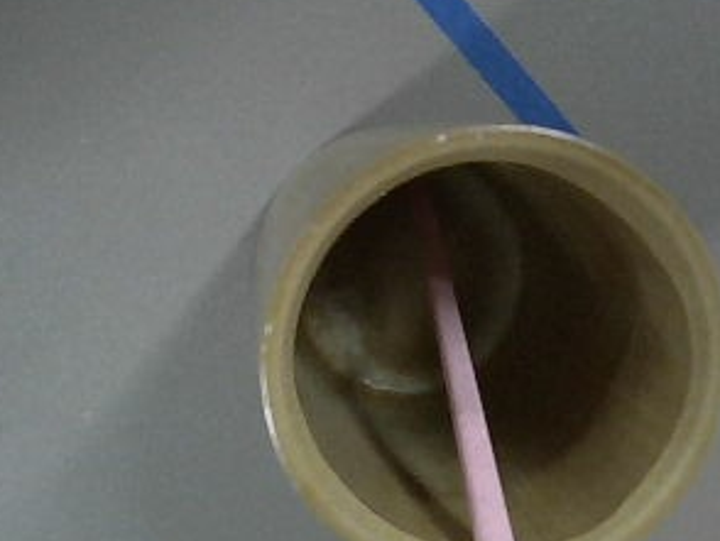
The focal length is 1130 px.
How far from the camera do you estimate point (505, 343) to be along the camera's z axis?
30.0cm

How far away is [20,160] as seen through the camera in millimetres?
307

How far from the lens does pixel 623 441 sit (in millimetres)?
215

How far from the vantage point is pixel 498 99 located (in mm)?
316

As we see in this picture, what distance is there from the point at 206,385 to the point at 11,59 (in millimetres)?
102

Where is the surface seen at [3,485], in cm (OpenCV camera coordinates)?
(-10.0, 6.1, 31.9)

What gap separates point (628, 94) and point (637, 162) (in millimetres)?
19

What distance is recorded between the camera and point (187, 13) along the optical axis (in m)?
0.306

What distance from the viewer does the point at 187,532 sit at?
0.325 meters

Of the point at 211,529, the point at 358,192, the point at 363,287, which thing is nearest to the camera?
the point at 358,192

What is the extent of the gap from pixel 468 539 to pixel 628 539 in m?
0.029

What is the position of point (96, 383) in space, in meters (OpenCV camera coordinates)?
(-0.074, 0.032, 0.317)

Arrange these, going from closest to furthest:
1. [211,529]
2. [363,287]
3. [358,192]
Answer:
1. [358,192]
2. [363,287]
3. [211,529]

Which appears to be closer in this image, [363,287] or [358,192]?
[358,192]

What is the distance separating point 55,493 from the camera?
320mm

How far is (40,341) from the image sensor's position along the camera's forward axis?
31.4 cm

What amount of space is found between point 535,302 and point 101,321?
0.119 m

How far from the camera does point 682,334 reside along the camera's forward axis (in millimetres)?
204

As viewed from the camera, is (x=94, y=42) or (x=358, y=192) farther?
(x=94, y=42)

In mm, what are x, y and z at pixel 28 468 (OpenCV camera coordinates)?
(-93, 56, 319)

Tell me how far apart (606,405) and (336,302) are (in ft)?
0.300

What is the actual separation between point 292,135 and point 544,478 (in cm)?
13.0
